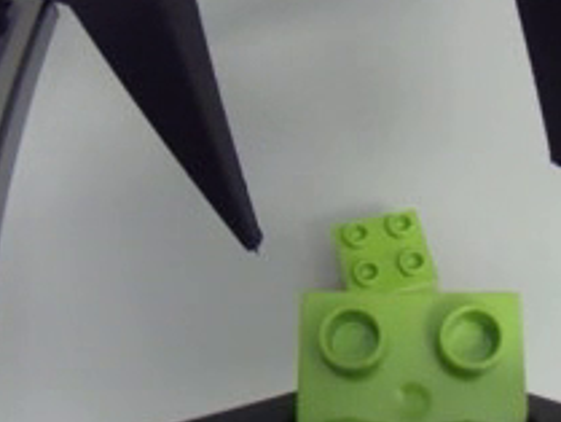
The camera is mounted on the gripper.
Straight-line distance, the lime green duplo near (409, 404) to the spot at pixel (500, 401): 1.3 cm.
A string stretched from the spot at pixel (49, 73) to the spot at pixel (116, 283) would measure 17.4 cm.
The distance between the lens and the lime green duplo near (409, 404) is 7.9 cm.
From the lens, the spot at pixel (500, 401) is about 7.7 cm away.
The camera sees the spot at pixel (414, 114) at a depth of 30.0 cm.
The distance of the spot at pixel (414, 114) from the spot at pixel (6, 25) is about 25.6 cm.
